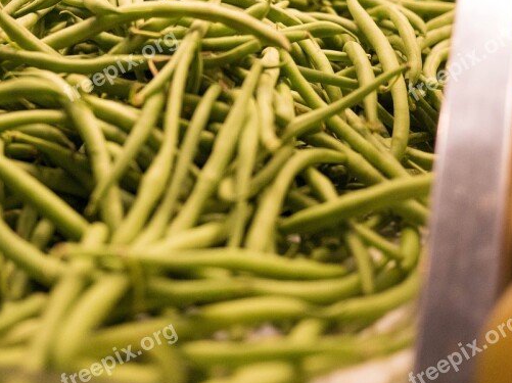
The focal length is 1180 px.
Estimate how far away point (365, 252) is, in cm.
62.5
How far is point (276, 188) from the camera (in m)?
0.637
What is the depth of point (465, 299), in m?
0.581
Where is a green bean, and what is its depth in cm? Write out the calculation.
Position in the image: (239, 262)
Opposite edges: (127, 254), (343, 271)
Size in pixels = √((343 − 127)² + (271 − 254)²) = 217 px
Real size ≈ 11.1 cm
Distance from the camera = focal length × real size / size in pixels = 1180 × 11.1 / 217 = 60.4 cm
